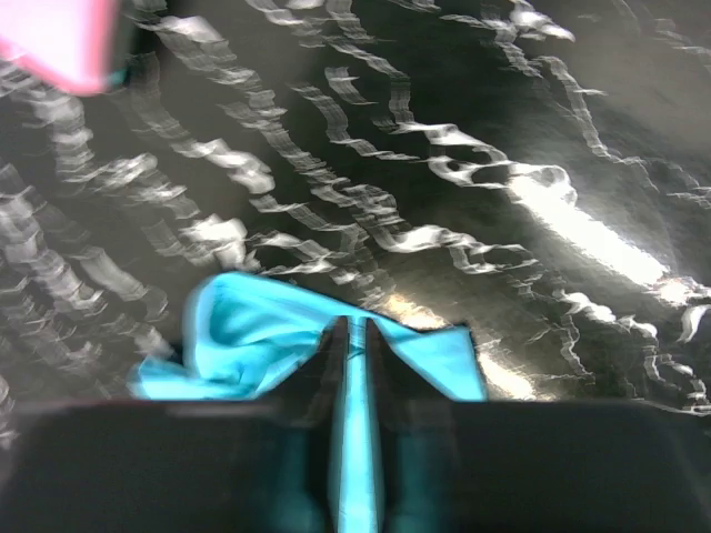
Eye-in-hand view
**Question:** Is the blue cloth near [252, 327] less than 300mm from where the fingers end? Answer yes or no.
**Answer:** yes

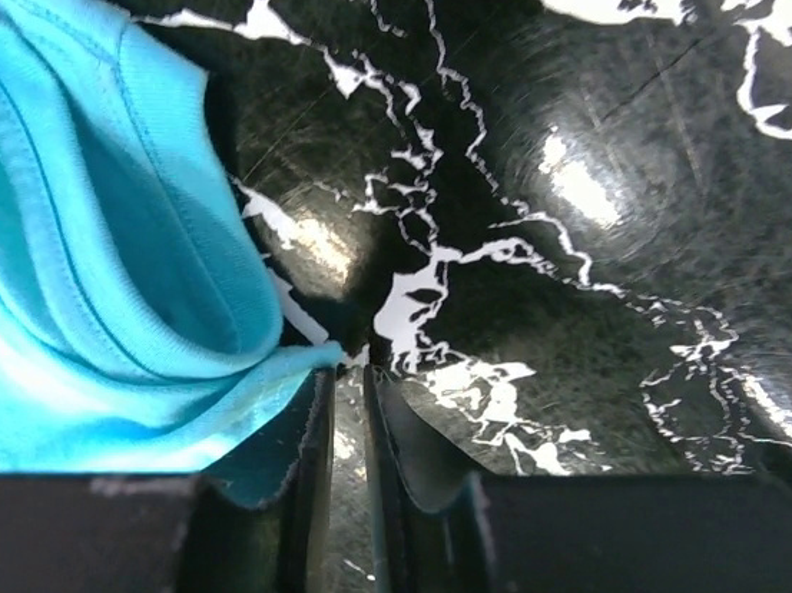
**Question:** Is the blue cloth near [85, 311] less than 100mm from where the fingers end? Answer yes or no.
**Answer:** yes

